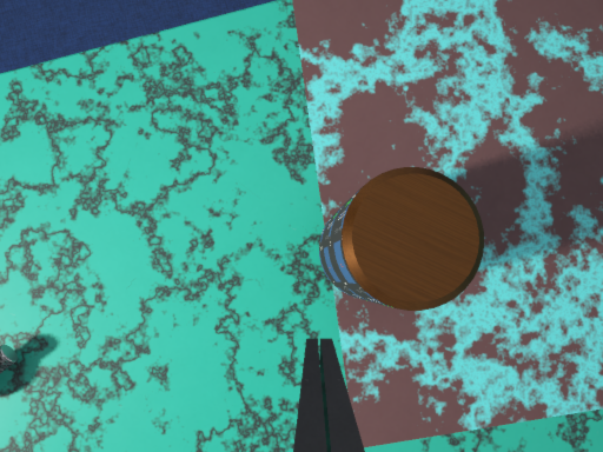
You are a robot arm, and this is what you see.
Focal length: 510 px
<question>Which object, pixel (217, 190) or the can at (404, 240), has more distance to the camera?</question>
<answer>pixel (217, 190)</answer>
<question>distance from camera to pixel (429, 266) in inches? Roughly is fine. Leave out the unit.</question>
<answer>9</answer>
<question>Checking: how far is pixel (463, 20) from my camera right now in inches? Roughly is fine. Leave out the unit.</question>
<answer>15</answer>
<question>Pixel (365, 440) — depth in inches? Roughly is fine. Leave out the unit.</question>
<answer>13</answer>
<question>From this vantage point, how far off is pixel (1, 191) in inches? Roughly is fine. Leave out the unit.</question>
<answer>13</answer>
